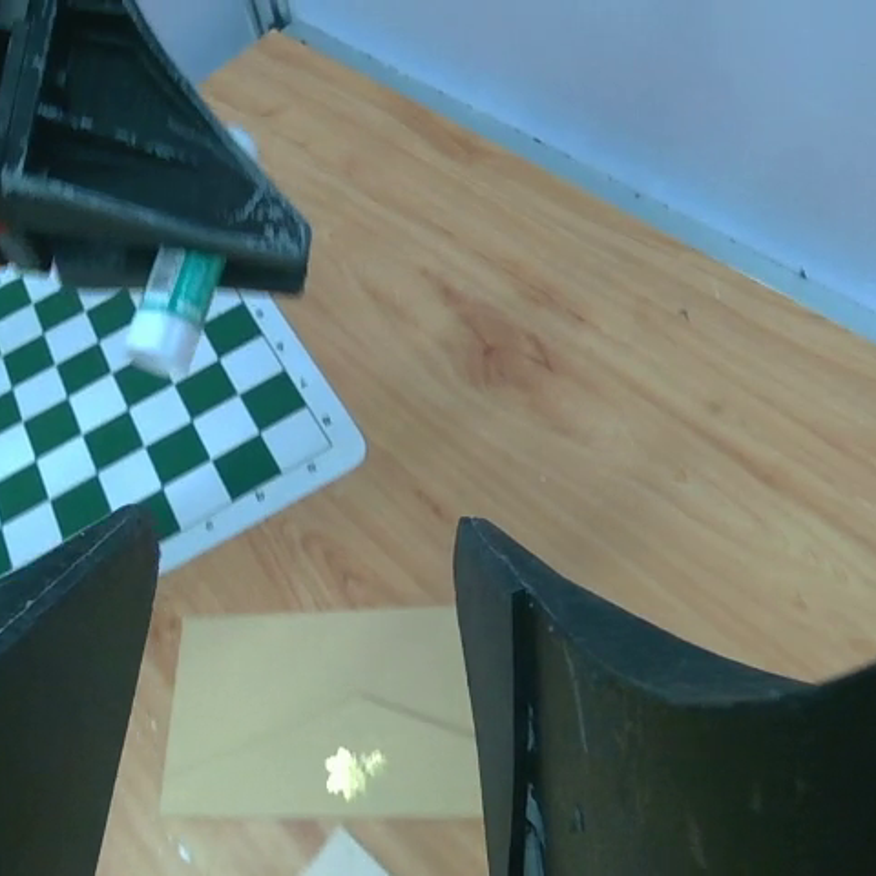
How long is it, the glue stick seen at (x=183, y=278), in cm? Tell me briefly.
I'd say 3.6 cm.
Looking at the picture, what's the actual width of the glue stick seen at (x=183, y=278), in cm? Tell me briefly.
Just about 1.8 cm.
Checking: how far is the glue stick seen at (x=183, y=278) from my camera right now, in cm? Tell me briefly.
Depth: 22.2 cm.
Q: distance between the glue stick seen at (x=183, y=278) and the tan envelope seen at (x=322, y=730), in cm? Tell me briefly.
Looks like 29.1 cm.
